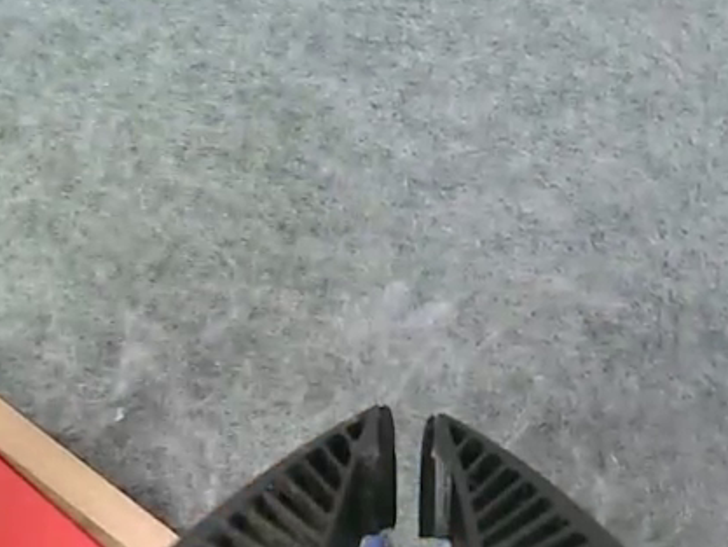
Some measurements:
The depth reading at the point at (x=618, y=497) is 223 mm.
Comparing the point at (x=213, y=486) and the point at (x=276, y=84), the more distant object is the point at (x=276, y=84).
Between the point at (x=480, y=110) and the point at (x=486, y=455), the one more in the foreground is the point at (x=486, y=455).
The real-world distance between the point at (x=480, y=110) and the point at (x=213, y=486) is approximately 151 mm.
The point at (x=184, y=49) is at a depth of 274 mm.
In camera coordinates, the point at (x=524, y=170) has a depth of 266 mm.
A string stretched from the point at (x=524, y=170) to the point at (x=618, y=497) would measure 110 mm.
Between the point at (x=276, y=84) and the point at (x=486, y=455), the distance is 183 mm.
